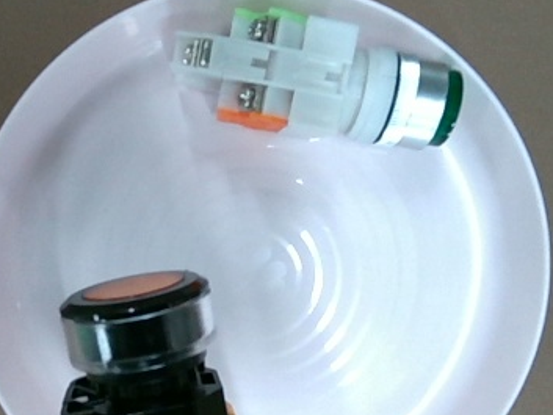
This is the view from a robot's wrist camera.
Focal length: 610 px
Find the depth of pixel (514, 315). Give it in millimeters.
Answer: 205 millimeters
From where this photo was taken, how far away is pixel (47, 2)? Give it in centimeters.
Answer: 19.6 centimeters
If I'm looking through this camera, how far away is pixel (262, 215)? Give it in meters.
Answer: 0.206 meters
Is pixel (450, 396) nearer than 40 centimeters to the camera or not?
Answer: Yes
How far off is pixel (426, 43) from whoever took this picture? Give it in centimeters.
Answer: 18.6 centimeters
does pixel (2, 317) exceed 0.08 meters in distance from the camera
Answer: Yes
